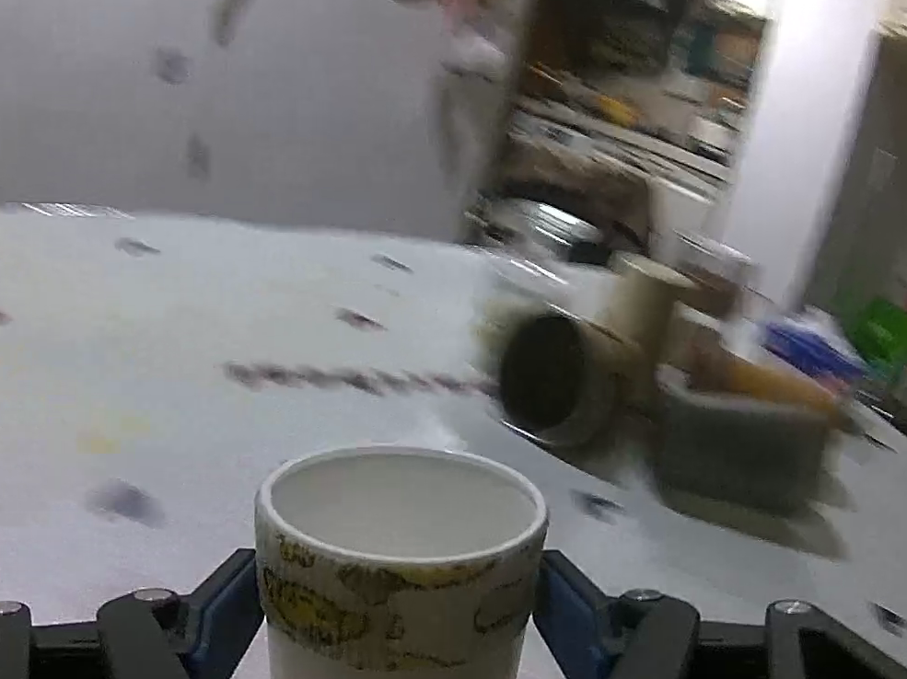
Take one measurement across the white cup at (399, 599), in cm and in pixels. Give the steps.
Physical size ≈ 5.1 cm
Endpoints: (261, 599), (533, 599)
Size in the image = 533 - 261 = 272 px
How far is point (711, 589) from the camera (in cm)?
32.8
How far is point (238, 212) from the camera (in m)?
1.274
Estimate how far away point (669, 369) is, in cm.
49.7
